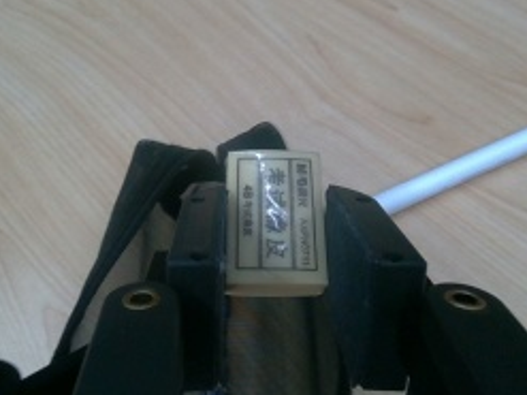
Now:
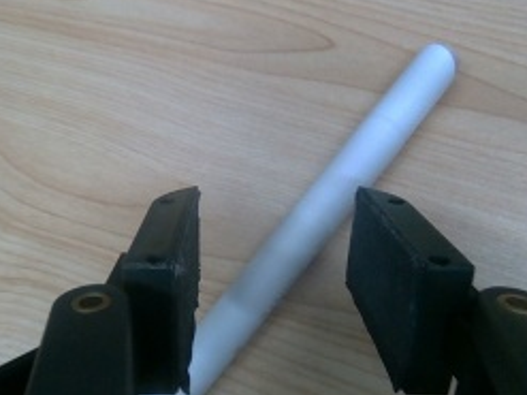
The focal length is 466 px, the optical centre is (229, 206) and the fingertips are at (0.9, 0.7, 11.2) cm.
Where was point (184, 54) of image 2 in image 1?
[449, 61]
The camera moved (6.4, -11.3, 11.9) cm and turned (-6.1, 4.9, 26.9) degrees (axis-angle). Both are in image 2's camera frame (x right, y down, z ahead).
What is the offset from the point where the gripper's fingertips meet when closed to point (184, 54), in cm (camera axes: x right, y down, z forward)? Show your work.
In image 1: (449, 61)
Lens distortion: small
Without the rotation = (449, 61) rotated by (6.1, -4.9, -26.9) degrees = (312, -67)
Shift in x = 312 − 184 = 128 px
Pixels from centre = 312 − 229 = 83 px
Depth = (focal length × move right − pixels from centre × move ahead) / shift = (466 × 6.4 − 83 × 11.9) / 128 = (2982.4 − 987.7) / 128 = 1994.7 / 128 = 15.6 cm
Right of the camera = (x − centre x) × depth / focal length = (184 − 229) × 15.6 / 466 = -1.5 cm
Down from the camera = (y − centre y) × depth / focal length = (54 − 206) × 15.6 / 466 = -5.1 cm
Offset = (right, down, depth) − fingertips = (-1.5, -5.1, 15.6) − (0.9, 0.7, 11.2) = (-2.4, -5.8, 4.4) cm
Between the fingers? no
